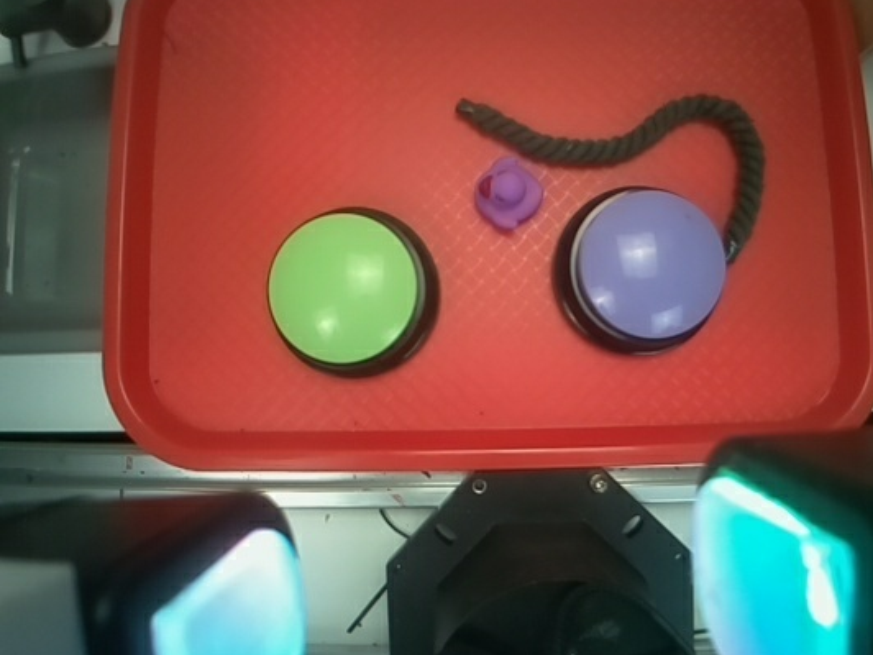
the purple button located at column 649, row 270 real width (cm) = 7.4
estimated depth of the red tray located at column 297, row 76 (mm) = 290
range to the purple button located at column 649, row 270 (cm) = 25.2
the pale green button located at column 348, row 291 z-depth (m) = 0.252
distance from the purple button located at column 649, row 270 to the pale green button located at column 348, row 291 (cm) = 14.0
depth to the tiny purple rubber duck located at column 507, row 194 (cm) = 26.3
